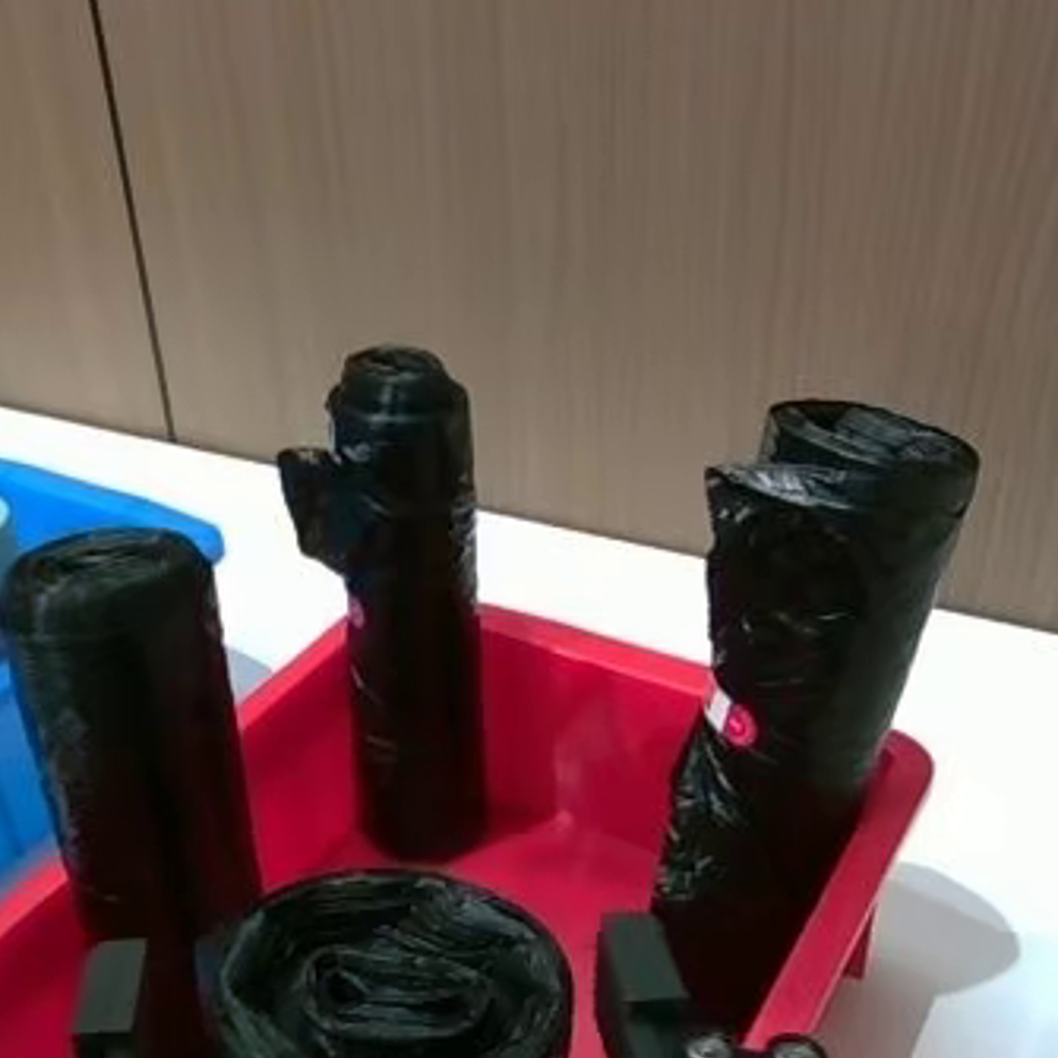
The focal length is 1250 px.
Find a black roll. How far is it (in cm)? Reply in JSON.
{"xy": [386, 1037], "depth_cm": 15.3}
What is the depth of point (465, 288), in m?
0.549
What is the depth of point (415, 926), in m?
0.169
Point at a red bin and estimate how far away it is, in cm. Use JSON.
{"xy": [601, 803], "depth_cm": 39.6}
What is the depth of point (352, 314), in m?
0.589
